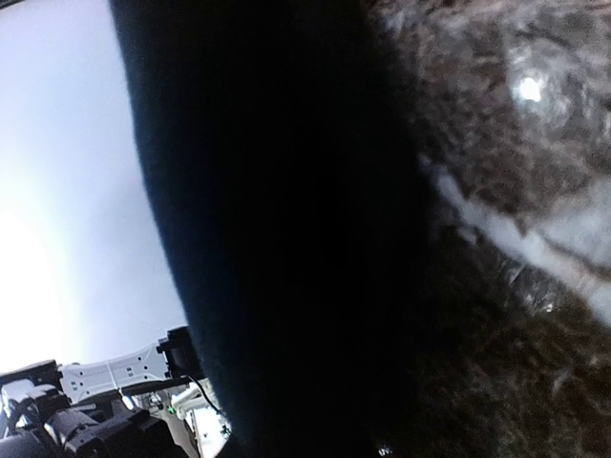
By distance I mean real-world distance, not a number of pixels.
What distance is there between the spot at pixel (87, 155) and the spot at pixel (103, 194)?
3.6 in.
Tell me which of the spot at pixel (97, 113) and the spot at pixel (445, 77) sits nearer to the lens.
The spot at pixel (445, 77).
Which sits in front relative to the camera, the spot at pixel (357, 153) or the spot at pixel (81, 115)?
The spot at pixel (357, 153).
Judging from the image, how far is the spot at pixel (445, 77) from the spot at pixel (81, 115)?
28.2 in.
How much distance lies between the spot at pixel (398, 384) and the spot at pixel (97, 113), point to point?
27.7 in.
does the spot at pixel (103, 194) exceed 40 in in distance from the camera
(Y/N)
N.
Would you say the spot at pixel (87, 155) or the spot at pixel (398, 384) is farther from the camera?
The spot at pixel (87, 155).
